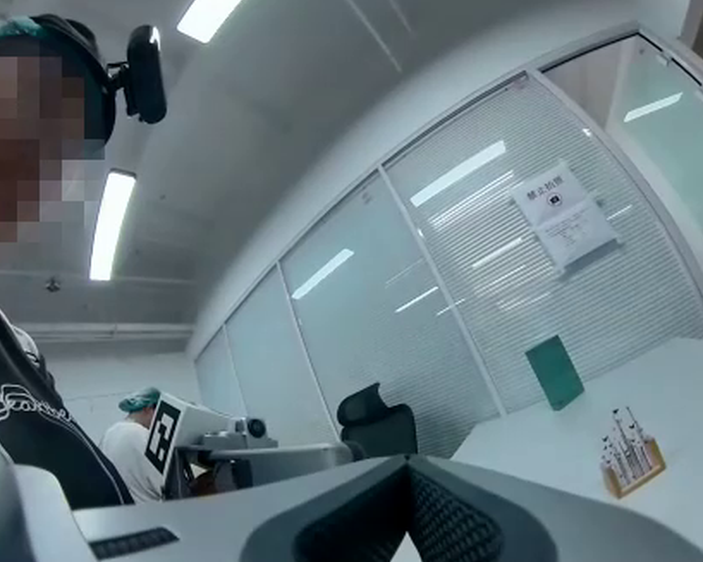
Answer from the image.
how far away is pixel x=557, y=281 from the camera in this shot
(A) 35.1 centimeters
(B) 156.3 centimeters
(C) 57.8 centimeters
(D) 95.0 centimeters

D

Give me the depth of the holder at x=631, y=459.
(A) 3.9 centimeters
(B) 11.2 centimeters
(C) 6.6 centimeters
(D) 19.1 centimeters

D

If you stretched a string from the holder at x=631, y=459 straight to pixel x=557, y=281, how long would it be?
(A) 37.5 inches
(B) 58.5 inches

A

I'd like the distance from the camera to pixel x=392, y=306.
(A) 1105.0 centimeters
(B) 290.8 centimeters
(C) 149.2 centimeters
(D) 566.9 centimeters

C

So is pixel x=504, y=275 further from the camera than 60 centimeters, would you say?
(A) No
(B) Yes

B

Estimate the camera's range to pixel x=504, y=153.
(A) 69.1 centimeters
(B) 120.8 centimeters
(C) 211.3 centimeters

B

